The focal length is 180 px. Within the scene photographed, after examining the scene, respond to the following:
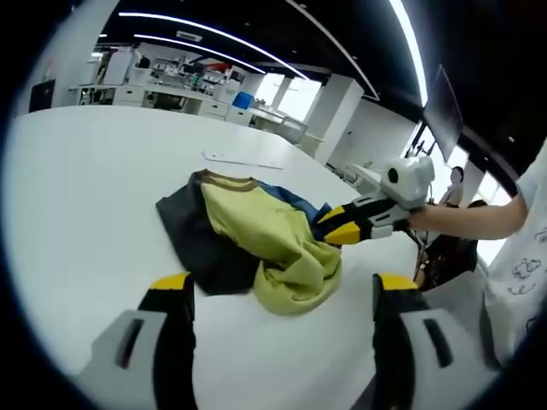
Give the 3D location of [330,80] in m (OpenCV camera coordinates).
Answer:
(1.329, -3.236, 4.013)

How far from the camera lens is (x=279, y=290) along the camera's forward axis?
0.635ft

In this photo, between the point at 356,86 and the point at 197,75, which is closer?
the point at 356,86

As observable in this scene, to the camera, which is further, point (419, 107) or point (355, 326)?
point (419, 107)

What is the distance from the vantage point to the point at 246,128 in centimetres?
104.0

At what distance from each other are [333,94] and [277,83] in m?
3.024

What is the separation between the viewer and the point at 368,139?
15.094 ft

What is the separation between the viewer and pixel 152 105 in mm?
2161

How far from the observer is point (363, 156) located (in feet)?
15.577

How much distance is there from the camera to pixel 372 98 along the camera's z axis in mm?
4308

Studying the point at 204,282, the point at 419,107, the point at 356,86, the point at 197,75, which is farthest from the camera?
the point at 197,75

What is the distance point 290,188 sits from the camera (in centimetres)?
53.4

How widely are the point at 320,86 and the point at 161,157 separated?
5999mm

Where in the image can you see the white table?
[77, 196]

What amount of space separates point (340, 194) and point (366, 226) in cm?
50.0

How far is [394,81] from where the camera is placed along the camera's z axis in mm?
2759

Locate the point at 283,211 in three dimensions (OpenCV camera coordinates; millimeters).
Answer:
(3, 26, 384)

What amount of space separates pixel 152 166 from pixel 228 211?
0.773 ft
